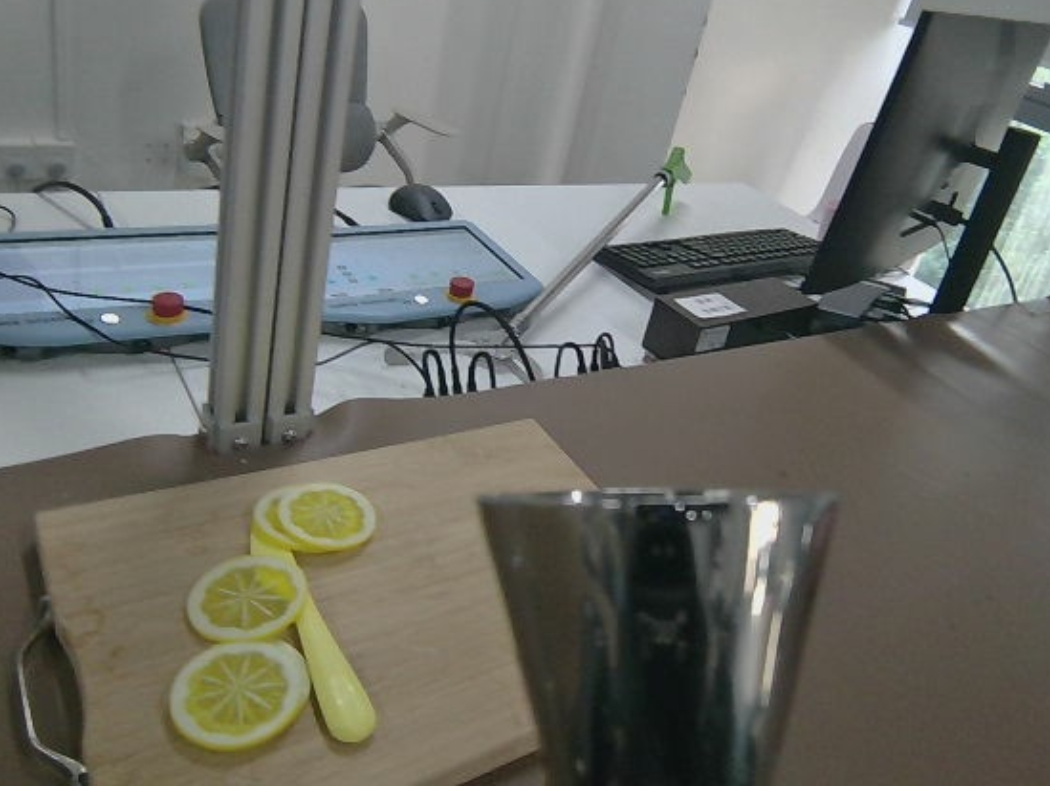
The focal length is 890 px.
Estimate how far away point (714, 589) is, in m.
0.122
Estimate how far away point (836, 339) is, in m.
0.976
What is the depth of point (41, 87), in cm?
215.2
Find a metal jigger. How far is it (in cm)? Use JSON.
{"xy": [658, 605], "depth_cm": 12.1}
